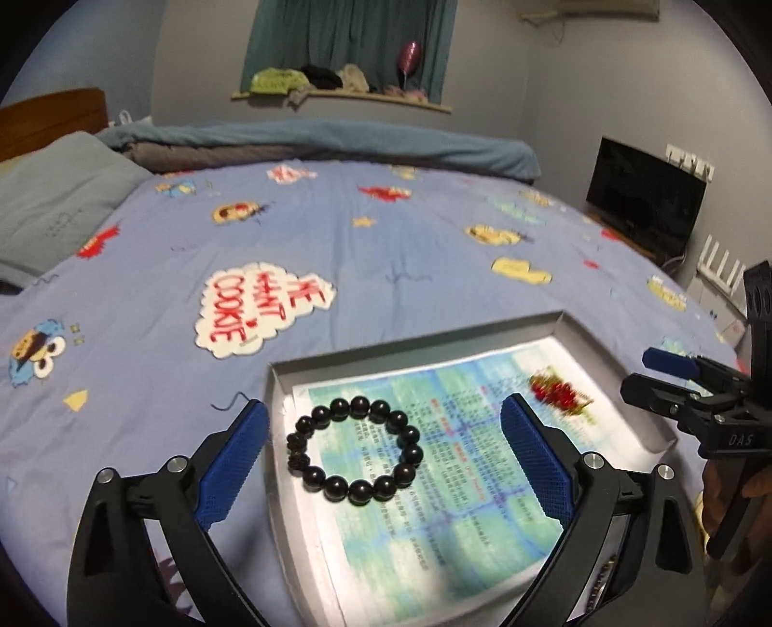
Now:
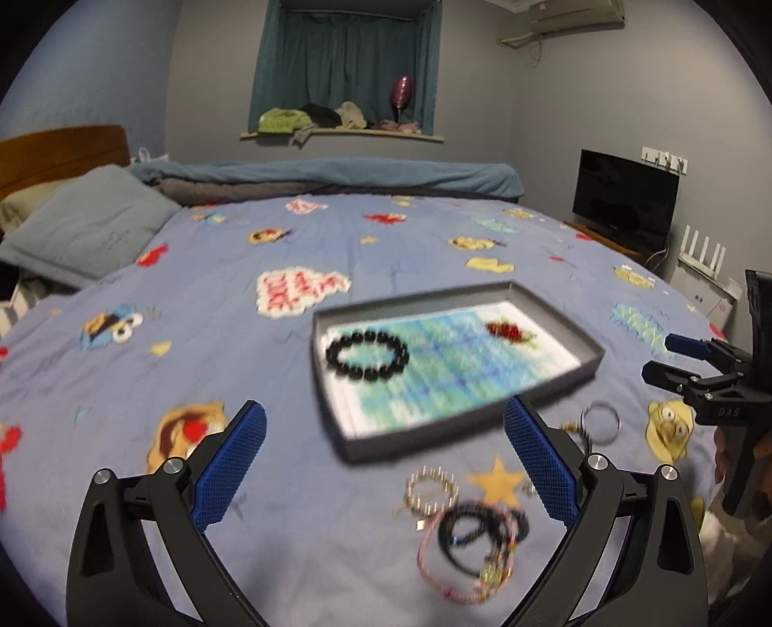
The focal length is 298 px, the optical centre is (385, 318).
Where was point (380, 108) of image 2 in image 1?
[385, 73]
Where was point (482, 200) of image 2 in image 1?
[494, 178]
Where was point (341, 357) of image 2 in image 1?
[313, 452]
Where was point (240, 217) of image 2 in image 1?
[211, 186]
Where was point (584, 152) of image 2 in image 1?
[604, 140]
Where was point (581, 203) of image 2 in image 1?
[595, 192]
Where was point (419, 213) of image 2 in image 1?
[426, 189]
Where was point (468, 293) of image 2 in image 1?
[508, 328]
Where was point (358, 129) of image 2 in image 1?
[360, 93]
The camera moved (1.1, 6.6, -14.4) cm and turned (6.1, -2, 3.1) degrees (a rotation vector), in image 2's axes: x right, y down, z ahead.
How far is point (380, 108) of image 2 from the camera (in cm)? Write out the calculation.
Match in image 1: (385, 73)
Lens distortion: too large to triangulate
Depth ≈ 236.9 cm
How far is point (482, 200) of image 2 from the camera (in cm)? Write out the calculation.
Match in image 1: (494, 178)
Lens distortion: too large to triangulate
Depth ≈ 122.9 cm
